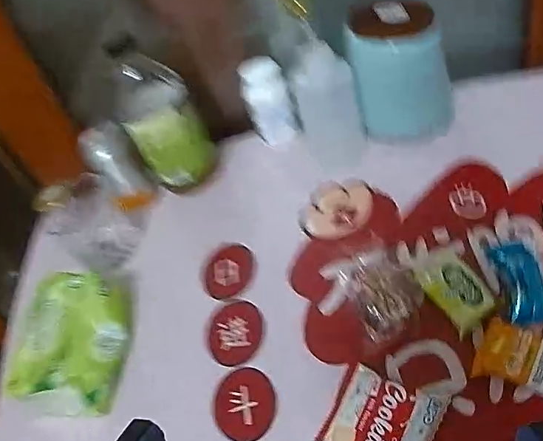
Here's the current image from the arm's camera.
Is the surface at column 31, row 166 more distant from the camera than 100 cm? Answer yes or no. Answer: No
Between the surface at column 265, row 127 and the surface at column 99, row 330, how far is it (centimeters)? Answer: 27.3 cm
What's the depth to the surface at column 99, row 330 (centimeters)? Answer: 39.6 cm
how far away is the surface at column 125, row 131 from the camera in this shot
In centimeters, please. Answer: 46.4 cm
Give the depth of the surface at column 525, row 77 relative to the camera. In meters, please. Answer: 0.500 m
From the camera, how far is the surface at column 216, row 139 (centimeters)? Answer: 59.6 cm
